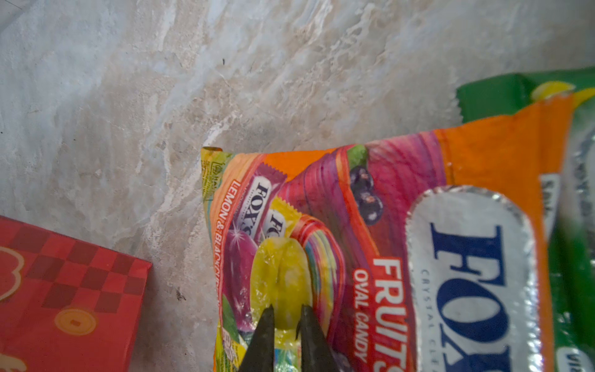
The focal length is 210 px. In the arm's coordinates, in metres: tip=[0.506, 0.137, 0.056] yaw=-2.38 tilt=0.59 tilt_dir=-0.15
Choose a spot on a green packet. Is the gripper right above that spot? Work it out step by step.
Green packet: at (488, 96)
Where the gripper would land: (284, 319)
Offset right in the picture ≈ 0.074 m
Offset up in the picture ≈ 0.084 m
Picture right, in the arm's axes = (cos(yaw), sin(yaw)) = (cos(-2.38), sin(-2.38)) = (-0.724, -0.690)
Picture up, in the arm's axes = (-sin(yaw), cos(yaw)) = (0.690, -0.724)
Move = offset right × picture right + offset up × picture up = 0.074 × (-0.724, -0.690) + 0.084 × (0.690, -0.724) = (0.004, -0.112) m
Goal = tip + move = (0.506, 0.137) + (0.004, -0.112) = (0.510, 0.025) m
Distance to move = √(0.004² + (-0.112)²) = 0.112 m
Lined up (within 0.02 m)? 0.112 ≥ 0.02, so no
